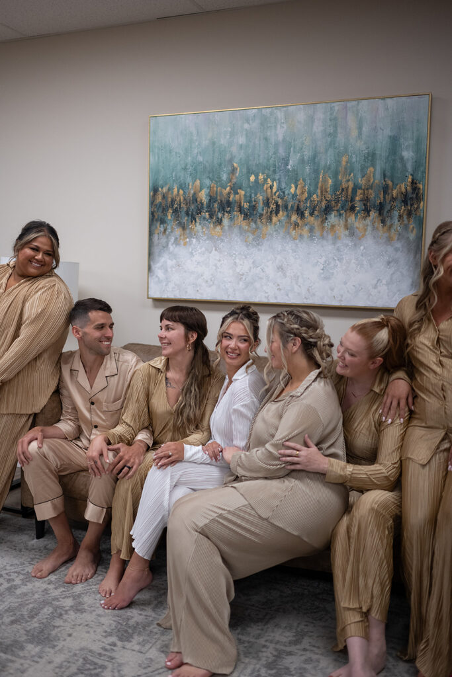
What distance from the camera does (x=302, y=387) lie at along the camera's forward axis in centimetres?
231

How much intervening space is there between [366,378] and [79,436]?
60.1 inches

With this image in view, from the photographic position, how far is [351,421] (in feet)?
8.27

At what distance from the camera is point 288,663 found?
6.93 ft

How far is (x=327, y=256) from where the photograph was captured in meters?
3.48

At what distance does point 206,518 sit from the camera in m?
2.13

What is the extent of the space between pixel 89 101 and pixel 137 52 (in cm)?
46

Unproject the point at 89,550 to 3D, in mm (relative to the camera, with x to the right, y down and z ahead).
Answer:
(-628, 973, 2783)

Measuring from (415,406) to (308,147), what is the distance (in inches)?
68.9

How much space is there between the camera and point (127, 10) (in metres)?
3.66

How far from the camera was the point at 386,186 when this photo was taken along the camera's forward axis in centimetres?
332

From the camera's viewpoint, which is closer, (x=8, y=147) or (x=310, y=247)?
(x=310, y=247)

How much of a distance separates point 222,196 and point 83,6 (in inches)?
54.9

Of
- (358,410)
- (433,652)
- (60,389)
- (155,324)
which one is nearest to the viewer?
(433,652)

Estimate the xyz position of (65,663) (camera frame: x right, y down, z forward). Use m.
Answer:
(-0.55, 1.12, 2.08)

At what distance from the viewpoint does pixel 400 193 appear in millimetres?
3289

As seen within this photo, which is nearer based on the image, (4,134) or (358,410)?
(358,410)

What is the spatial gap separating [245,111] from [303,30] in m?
0.54

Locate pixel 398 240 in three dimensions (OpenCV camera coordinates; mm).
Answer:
(944, -537, 3316)

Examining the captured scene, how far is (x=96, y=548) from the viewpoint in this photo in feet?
9.24

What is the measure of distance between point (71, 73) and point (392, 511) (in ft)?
11.3

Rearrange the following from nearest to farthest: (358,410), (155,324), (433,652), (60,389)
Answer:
(433,652), (358,410), (60,389), (155,324)
